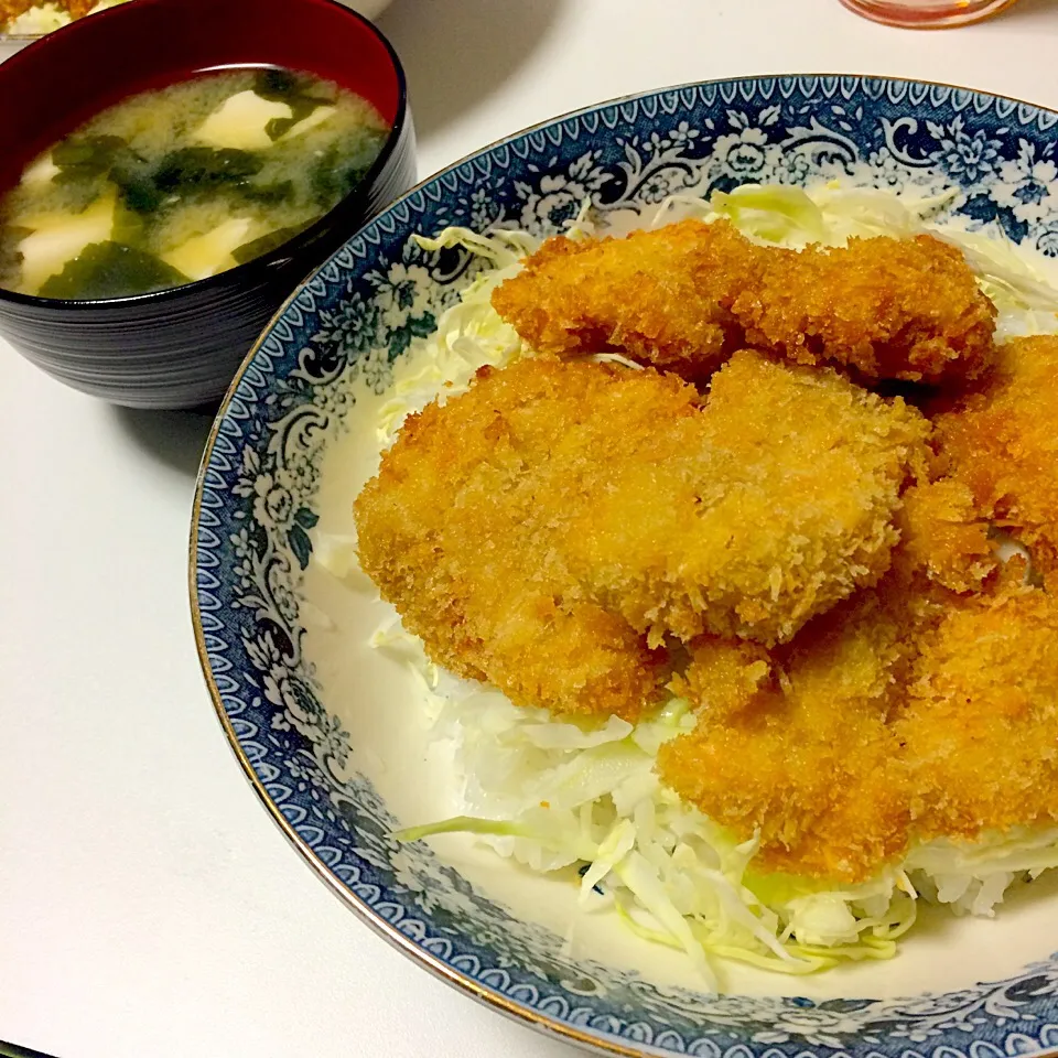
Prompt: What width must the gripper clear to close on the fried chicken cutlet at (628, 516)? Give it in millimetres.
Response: 73 millimetres.

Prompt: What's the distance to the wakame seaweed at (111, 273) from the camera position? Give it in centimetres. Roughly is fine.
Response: 41 centimetres.

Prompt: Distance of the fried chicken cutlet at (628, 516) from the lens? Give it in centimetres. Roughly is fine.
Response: 32 centimetres.

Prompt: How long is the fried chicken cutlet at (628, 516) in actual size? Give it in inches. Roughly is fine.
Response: 5 inches.

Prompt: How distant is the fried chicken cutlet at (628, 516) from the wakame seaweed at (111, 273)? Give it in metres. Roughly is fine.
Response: 0.18 metres.

